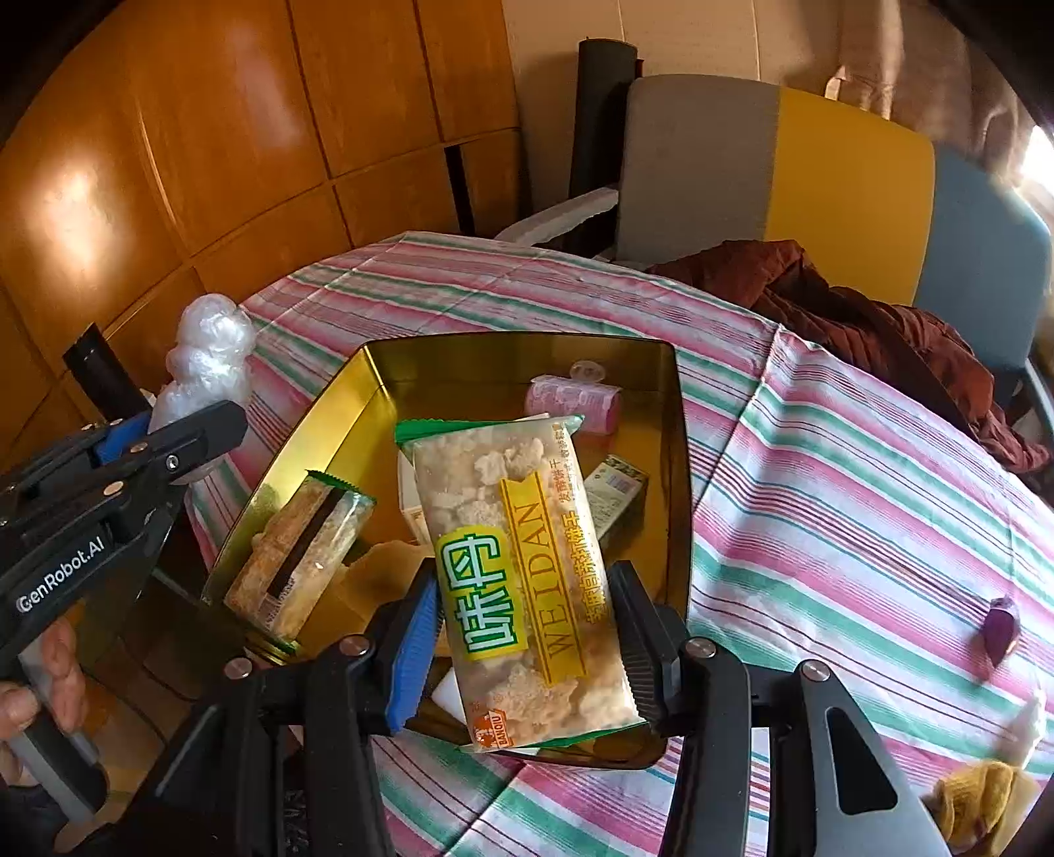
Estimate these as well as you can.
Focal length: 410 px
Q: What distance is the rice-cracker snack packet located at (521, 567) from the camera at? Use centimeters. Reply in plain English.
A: The z-distance from the camera to the rice-cracker snack packet located at (521, 567) is 10.5 centimeters.
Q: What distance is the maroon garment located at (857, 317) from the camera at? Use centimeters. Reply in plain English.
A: The z-distance from the camera to the maroon garment located at (857, 317) is 38.0 centimeters.
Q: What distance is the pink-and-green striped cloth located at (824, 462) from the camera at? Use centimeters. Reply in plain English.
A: The z-distance from the camera to the pink-and-green striped cloth located at (824, 462) is 25.5 centimeters.
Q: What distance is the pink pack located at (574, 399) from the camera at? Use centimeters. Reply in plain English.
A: The z-distance from the camera to the pink pack located at (574, 399) is 27.9 centimeters.
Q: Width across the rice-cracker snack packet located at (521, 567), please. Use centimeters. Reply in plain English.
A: Side to side, the width of the rice-cracker snack packet located at (521, 567) is about 4.4 centimeters.
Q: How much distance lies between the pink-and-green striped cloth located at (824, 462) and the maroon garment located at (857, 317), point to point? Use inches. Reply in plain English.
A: The pink-and-green striped cloth located at (824, 462) and the maroon garment located at (857, 317) are 12.3 inches apart.
